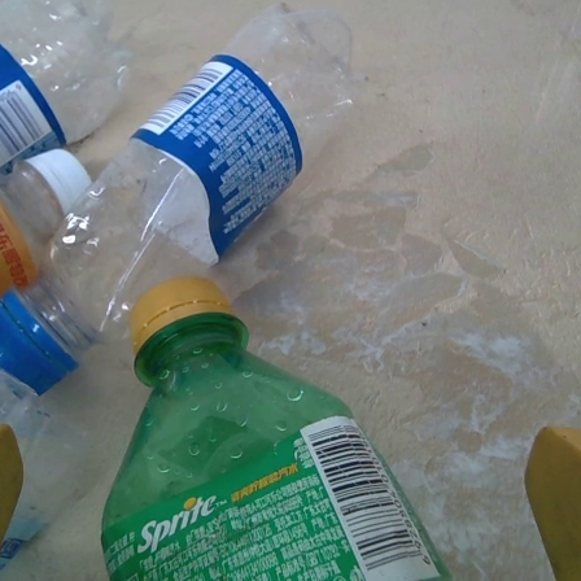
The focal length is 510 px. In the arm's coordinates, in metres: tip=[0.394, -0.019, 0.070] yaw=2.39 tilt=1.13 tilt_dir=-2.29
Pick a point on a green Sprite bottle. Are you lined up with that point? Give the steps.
Green Sprite bottle: pixel (248, 477)
Spot straight below the gripper: (274, 455)
Offset right in the image ≈ -0.005 m
Offset up in the image ≈ -0.003 m
Image right, in the arm's axes = (cos(yaw), sin(yaw)) = (cos(2.39), sin(2.39)) = (-0.731, 0.683)
Image up, in the arm's axes = (-sin(yaw), cos(yaw)) = (-0.683, -0.731)
Move = offset right × image right + offset up × image up = -0.005 × (-0.731, 0.683) + (-0.003) × (-0.683, -0.731) = (0.006, -0.001) m
Target = tip + move = (0.394, -0.019) + (0.006, -0.001) = (0.400, -0.020) m
Length of the move = √(0.006² + (-0.001)²) = 0.006 m
Lined up (within 0.02 m)? 0.006 < 0.02, so yes
